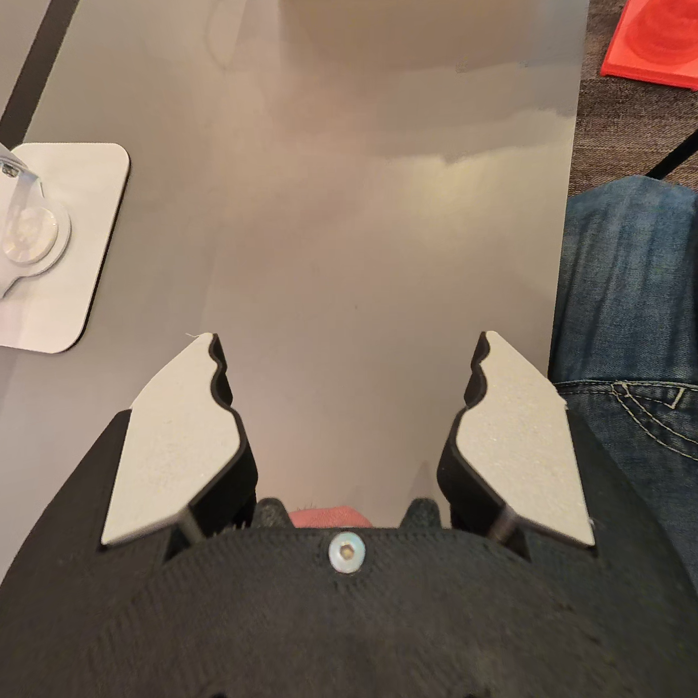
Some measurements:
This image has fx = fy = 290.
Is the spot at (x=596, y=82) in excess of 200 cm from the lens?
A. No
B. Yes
A
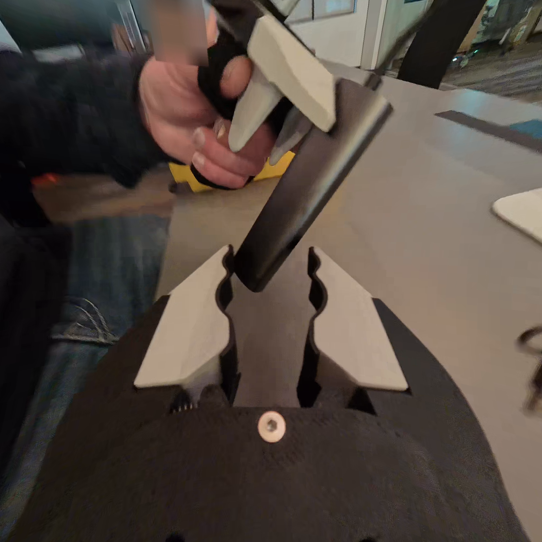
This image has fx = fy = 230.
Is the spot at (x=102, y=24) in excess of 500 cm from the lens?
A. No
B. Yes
A
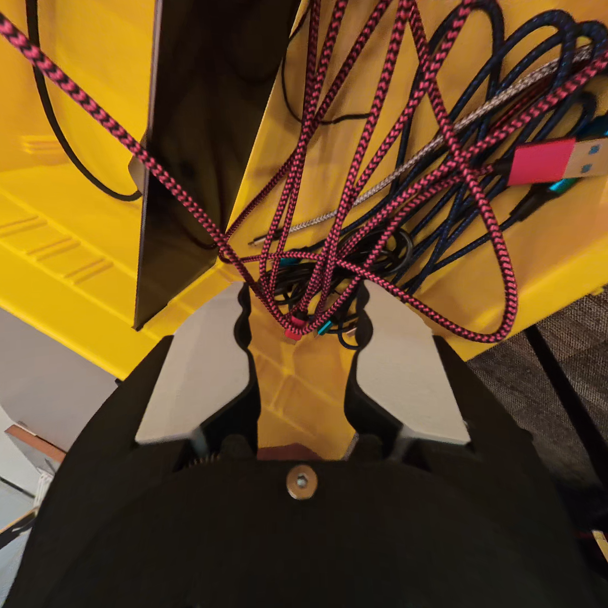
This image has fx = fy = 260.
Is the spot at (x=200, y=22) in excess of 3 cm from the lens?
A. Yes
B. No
A
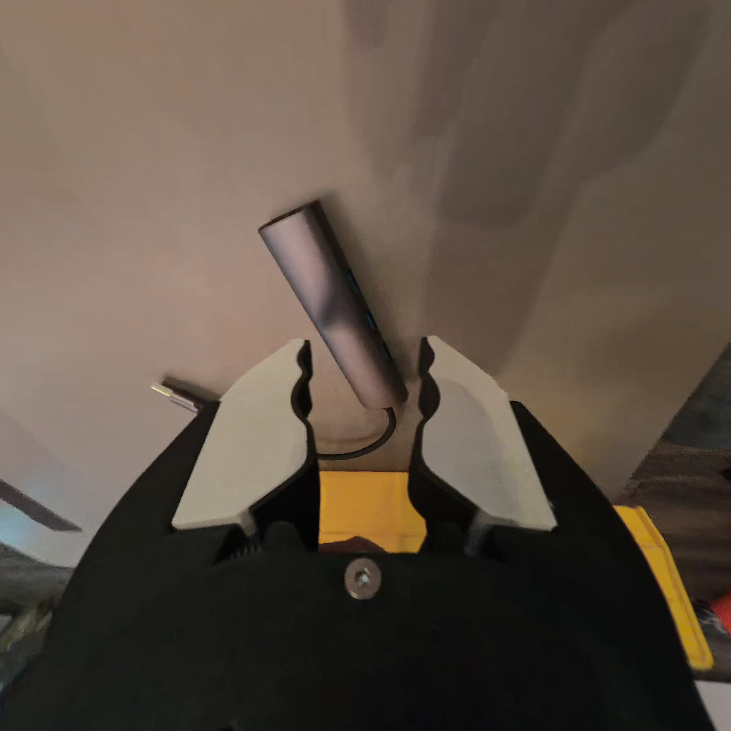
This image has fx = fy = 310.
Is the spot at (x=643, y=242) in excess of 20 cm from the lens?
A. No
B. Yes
A
